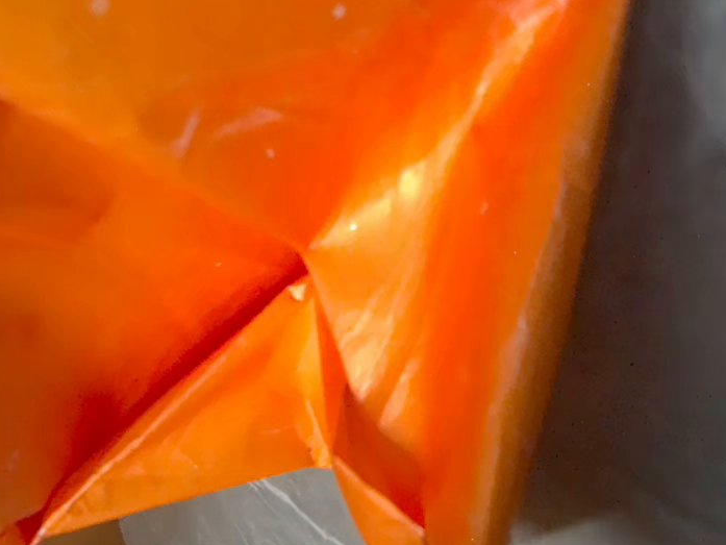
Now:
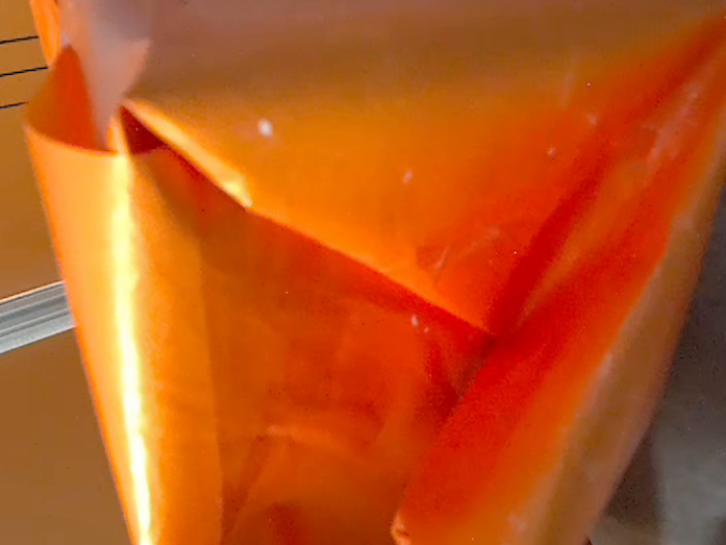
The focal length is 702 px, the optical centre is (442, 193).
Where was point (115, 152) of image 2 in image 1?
moved
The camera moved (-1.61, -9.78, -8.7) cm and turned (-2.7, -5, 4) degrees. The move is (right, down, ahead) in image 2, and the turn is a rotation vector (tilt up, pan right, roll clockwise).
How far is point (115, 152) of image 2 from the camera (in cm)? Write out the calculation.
Same point in image 1: it moved, so can't triangulate
Depth ≈ 7.9 cm
